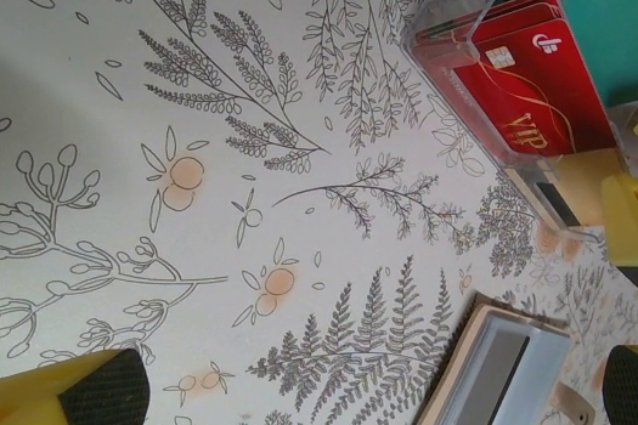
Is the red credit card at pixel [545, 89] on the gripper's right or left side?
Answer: right
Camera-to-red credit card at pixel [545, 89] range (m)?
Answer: 0.192 m
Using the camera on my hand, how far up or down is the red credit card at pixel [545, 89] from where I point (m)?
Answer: up 0.028 m
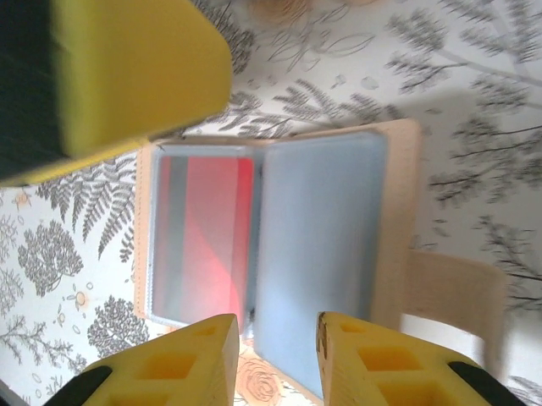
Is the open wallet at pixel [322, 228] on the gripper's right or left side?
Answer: right
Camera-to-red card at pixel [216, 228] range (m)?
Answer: 0.164 m
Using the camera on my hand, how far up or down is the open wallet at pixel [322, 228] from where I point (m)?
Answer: up 0.011 m
